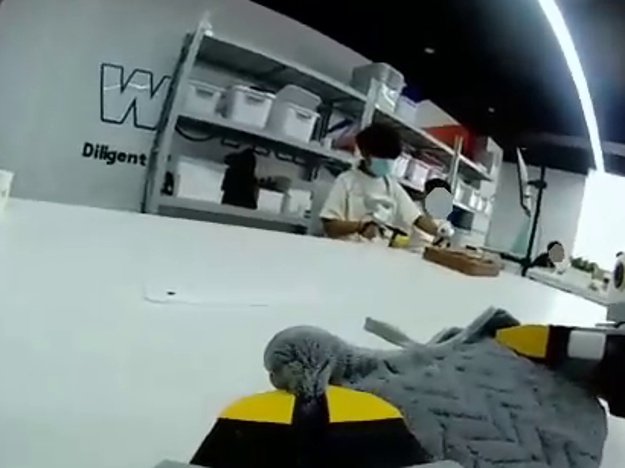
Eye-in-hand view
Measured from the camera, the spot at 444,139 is 4.10 m away.
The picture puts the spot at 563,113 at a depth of 3.05 m.
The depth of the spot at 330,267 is 0.70 m.
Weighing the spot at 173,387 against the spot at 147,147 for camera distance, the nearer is the spot at 173,387.
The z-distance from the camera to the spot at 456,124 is 4.35 m.
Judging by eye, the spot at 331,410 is 0.09 m from the camera.
